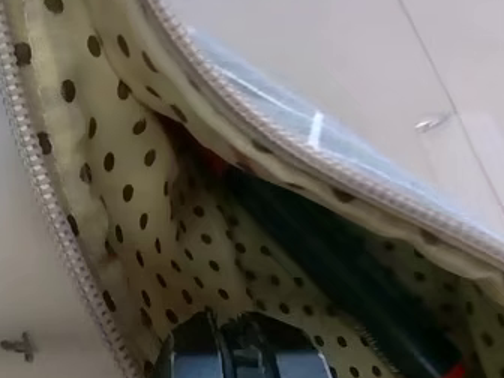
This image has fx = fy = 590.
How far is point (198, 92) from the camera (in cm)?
7.9
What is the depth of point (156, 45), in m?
0.079
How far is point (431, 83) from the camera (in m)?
0.278
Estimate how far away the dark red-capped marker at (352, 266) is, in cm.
12.8
